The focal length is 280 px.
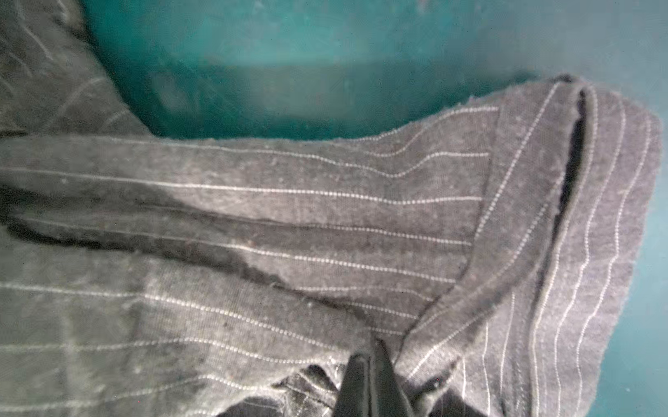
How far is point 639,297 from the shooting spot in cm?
10.8

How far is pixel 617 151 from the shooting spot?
3.17 inches

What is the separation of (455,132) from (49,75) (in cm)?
14.6

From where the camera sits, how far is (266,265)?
10.8cm

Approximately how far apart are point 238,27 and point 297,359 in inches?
4.47

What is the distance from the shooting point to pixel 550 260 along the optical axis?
0.299ft

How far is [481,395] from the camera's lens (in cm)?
10.9

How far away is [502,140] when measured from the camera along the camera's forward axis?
0.086 m

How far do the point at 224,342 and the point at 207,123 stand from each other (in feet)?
0.263

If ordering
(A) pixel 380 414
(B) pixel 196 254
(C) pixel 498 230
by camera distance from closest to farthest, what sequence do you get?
(A) pixel 380 414
(C) pixel 498 230
(B) pixel 196 254

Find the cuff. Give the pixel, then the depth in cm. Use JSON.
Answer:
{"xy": [580, 216], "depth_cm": 8.6}

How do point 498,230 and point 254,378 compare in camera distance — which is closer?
point 498,230

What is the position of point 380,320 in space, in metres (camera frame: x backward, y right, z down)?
(-0.108, 0.019, 0.041)

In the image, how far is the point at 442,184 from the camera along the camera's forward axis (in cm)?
9.3

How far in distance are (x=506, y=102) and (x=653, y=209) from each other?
0.237ft

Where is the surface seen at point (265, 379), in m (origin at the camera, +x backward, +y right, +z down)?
(-0.117, -0.026, 0.064)

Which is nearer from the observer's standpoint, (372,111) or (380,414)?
(380,414)

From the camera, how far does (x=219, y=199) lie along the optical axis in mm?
107
